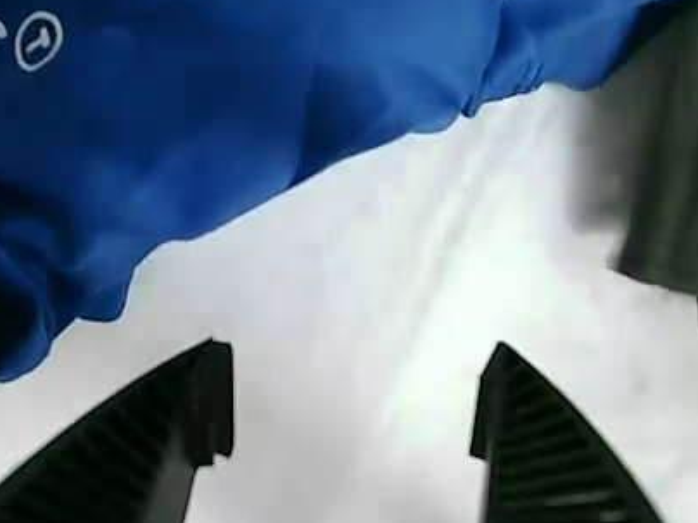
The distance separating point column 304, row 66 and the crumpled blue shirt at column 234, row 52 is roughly 0.6 inches.
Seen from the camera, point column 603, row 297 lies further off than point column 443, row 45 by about 3.4 inches.
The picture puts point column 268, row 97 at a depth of 5.9 inches.
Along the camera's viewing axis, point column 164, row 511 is 4.0 inches out.
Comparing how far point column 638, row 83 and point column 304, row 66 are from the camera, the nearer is point column 304, row 66.
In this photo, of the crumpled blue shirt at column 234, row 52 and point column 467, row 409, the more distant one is point column 467, row 409.
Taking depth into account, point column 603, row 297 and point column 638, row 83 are 2.4 inches apart.
